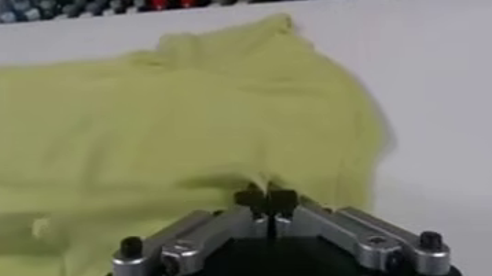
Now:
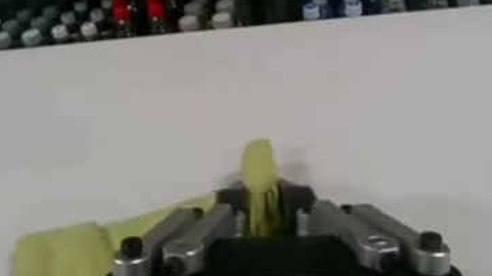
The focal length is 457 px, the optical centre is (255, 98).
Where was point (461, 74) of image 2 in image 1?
[365, 34]
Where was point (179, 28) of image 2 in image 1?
hidden
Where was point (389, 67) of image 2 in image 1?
[324, 29]
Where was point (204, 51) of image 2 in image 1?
[213, 19]
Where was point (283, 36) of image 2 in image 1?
[265, 11]
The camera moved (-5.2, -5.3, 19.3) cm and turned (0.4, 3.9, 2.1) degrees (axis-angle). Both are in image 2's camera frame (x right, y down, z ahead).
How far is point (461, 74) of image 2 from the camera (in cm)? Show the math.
In image 1: (365, 34)
Lens distortion: small
With the camera's turn undone = (365, 34) rotated by (-0.4, -3.9, -2.1) degrees = (330, 35)
Parallax in x = 330 - 461 = -131 px
Pixels from centre = 330 - 255 = 75 px
Depth = (focal length · move right - pixels from centre · move ahead) / parallax = (457 · (-5.2) - 75 · 19.3) / (-131) = (-2376.4 - 1447.5) / (-131) = -3823.9 / (-131) = 29.2 cm
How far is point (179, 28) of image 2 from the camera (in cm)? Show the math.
In image 1: hidden, so can't triangulate
Estimated depth ≈ 98.4 cm
